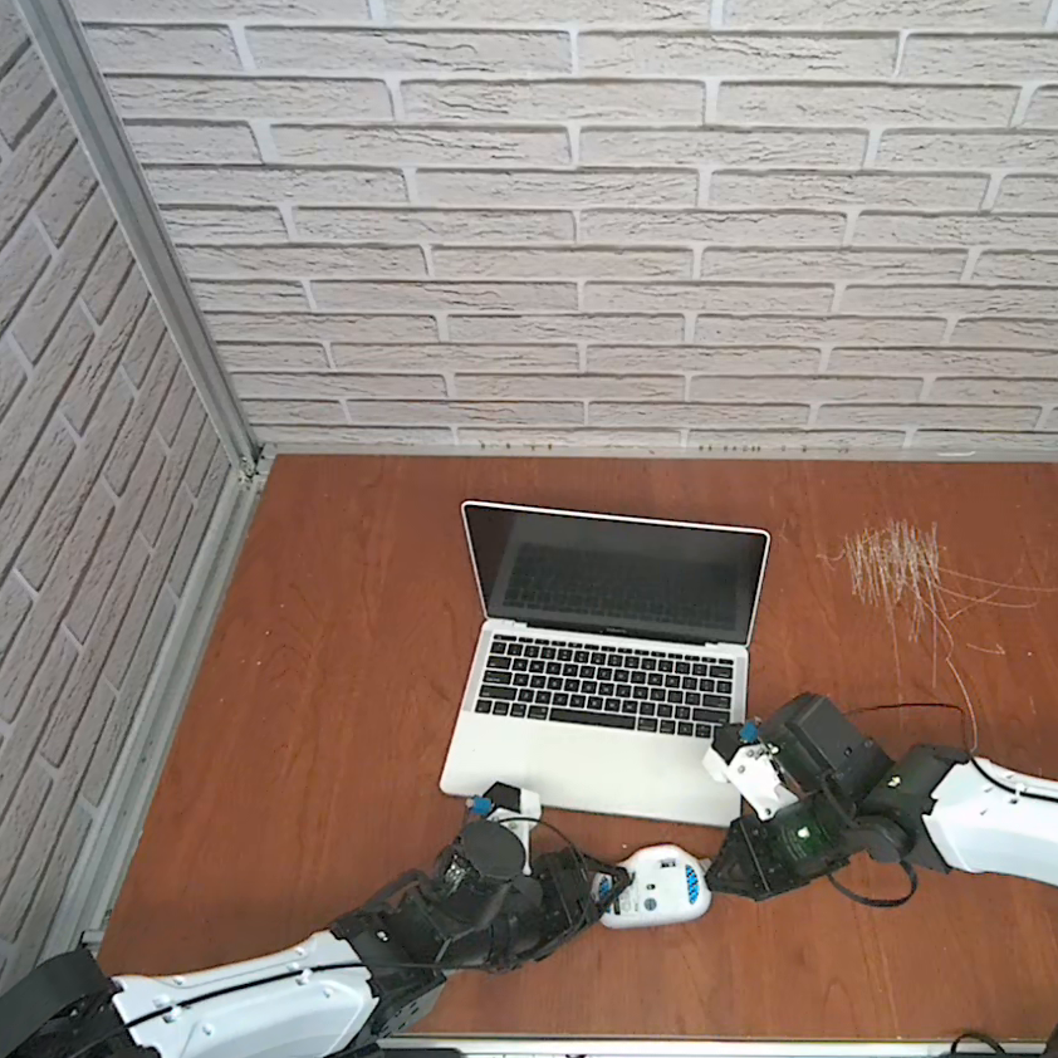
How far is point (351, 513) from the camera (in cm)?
117.2
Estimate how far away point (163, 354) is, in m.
1.068
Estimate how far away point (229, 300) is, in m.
1.088
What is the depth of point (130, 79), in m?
0.889
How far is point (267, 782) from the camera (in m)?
0.938
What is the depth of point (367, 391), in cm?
119.4
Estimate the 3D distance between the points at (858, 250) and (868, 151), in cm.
11.9
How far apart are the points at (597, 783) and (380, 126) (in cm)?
70.7
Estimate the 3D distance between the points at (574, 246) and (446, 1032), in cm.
80.4
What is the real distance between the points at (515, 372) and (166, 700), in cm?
56.9
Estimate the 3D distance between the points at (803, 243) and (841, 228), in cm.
4.4
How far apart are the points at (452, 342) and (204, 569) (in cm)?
43.0
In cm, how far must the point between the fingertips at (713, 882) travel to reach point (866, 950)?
15.4
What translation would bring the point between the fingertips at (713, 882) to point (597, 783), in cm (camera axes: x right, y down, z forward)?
-11.0, -6.3, 10.4
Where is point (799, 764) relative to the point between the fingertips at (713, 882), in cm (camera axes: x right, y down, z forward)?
5.7, -13.9, -12.5
